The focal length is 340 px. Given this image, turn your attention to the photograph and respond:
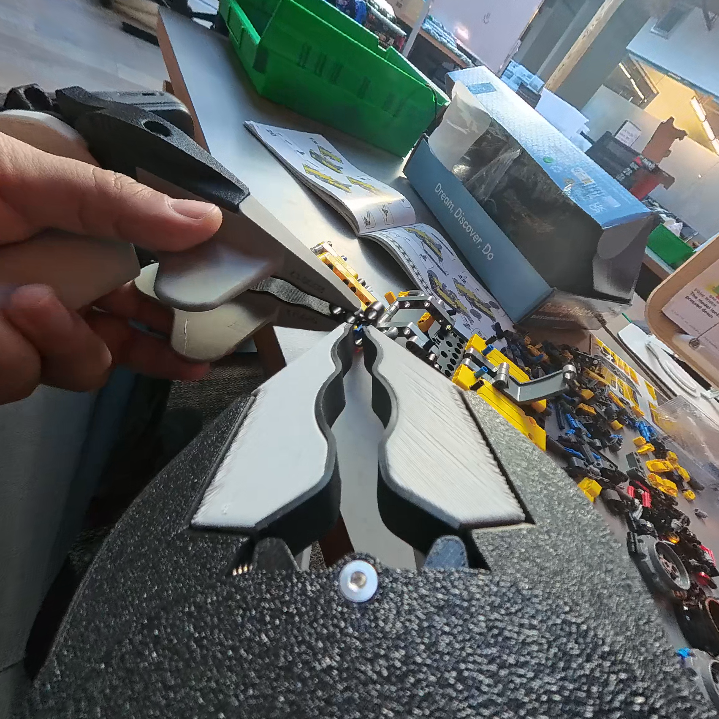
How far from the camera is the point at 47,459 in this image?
0.678ft

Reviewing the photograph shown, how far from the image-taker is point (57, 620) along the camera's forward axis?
19.7 centimetres

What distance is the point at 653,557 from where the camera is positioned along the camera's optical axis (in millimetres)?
233

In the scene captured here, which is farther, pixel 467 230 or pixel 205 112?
pixel 467 230

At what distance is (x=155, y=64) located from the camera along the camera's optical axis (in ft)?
6.690

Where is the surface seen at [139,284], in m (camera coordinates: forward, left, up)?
(0.152, 0.098, 0.033)

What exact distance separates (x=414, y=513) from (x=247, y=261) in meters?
0.114

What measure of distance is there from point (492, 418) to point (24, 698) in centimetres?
25.1

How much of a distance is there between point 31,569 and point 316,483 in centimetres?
22.5

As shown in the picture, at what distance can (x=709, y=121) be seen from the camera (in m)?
4.516

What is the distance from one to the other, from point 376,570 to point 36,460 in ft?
0.804

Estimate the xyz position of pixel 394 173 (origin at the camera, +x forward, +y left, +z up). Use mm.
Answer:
(528, -55, 284)

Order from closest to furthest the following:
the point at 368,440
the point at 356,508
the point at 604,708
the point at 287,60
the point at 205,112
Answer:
the point at 604,708 → the point at 356,508 → the point at 368,440 → the point at 205,112 → the point at 287,60

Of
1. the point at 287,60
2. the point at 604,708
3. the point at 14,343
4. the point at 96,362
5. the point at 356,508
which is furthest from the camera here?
the point at 287,60

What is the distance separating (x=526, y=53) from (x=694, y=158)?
2.734m

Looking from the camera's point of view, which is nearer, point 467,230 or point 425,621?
point 425,621

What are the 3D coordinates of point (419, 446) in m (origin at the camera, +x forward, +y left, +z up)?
(0.079, -0.014, -0.021)

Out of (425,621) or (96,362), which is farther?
(96,362)

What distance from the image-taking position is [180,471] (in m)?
0.073

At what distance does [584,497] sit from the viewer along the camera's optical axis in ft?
0.223

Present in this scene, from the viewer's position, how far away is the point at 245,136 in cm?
36.3

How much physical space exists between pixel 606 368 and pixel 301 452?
50.9 centimetres

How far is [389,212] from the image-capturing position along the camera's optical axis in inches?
15.27
